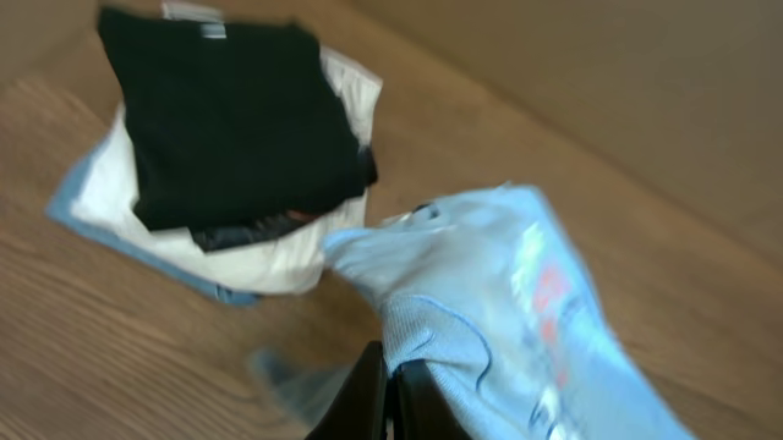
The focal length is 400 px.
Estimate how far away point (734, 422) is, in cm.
49.9
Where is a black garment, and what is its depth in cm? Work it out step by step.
Location: (246, 144)
Endpoints: (126, 127), (329, 87)
Size in pixels = sqrt((329 - 126)^2 + (127 - 87)^2) = 207 px
Physical size ≈ 18.7 cm
Depth = focal length * physical size / size in pixels = 400 * 18.7 / 207 = 36.1 cm
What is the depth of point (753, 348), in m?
0.546
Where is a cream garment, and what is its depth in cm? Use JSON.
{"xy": [275, 267], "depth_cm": 39.7}
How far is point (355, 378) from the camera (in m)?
0.073
